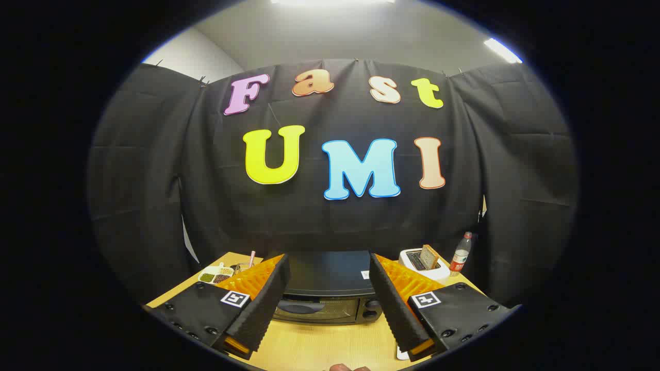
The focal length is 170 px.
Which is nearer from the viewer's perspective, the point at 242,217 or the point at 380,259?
the point at 380,259

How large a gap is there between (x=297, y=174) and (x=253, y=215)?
312 mm

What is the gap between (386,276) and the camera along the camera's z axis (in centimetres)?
9.6

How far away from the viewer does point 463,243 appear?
1.605 ft

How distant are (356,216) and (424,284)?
67.9cm

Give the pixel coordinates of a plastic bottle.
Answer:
(461, 253)

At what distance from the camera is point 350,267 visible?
0.40m

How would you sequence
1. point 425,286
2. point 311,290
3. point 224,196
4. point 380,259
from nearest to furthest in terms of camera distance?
point 425,286 < point 380,259 < point 311,290 < point 224,196

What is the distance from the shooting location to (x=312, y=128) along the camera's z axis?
750mm

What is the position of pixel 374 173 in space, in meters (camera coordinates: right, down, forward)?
(0.185, -0.077, 0.754)

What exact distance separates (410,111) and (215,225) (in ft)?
4.27

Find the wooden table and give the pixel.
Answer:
[325,345]

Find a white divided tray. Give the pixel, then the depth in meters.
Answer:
[213,271], 0.456 meters

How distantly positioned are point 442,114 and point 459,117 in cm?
13.7

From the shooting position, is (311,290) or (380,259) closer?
(380,259)

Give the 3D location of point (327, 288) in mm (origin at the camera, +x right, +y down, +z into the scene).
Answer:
(-16, 255, 302)

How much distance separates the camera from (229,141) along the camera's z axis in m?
0.72

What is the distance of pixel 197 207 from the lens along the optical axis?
2.257 feet

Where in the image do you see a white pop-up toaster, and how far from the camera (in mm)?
[424, 264], 412 mm

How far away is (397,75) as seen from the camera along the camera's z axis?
0.77 meters

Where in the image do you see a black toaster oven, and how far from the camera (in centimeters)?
(327, 288), 30.2 centimeters

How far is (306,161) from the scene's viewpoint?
744 mm
